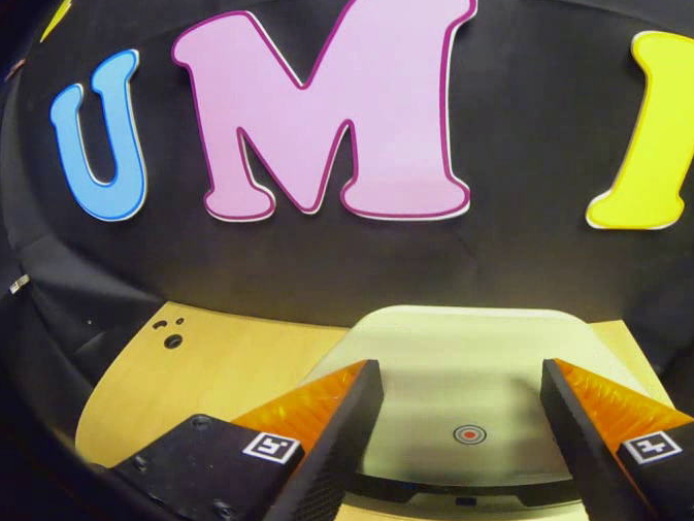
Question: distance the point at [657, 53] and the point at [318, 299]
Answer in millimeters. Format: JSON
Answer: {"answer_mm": 610}

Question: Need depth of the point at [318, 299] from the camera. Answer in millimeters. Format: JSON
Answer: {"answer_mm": 557}

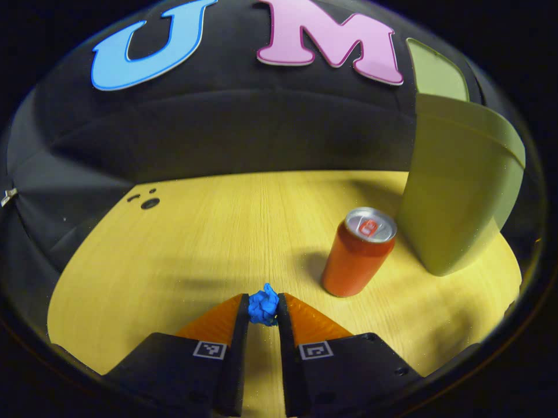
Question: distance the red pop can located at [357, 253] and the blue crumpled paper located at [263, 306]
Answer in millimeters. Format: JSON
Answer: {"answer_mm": 93}

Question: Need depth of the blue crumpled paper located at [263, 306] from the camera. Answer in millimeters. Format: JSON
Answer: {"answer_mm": 120}

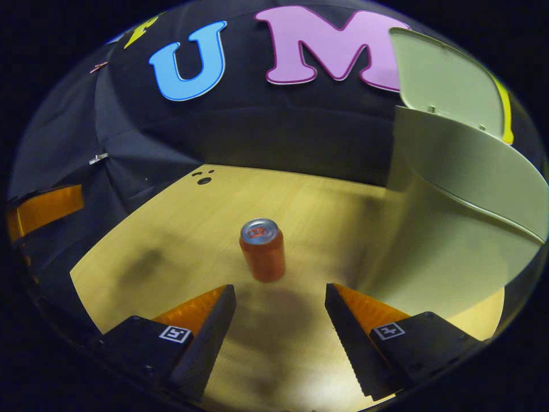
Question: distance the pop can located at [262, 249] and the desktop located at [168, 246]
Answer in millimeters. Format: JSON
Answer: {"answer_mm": 284}

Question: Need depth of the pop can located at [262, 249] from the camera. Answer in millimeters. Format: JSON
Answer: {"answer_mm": 226}

